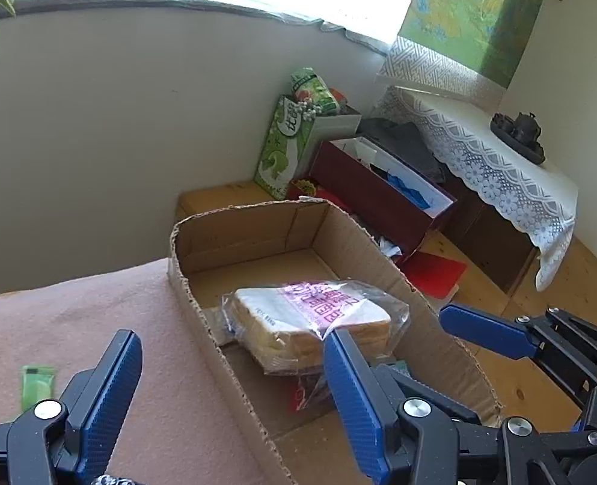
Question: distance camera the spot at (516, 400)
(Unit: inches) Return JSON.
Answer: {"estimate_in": 27.0}

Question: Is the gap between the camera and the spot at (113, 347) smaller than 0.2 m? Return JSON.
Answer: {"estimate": true}

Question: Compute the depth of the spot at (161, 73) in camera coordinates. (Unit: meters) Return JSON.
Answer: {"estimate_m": 0.578}

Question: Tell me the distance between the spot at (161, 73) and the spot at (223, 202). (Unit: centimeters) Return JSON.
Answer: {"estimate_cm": 34.8}

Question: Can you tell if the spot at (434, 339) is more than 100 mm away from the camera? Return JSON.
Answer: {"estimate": true}

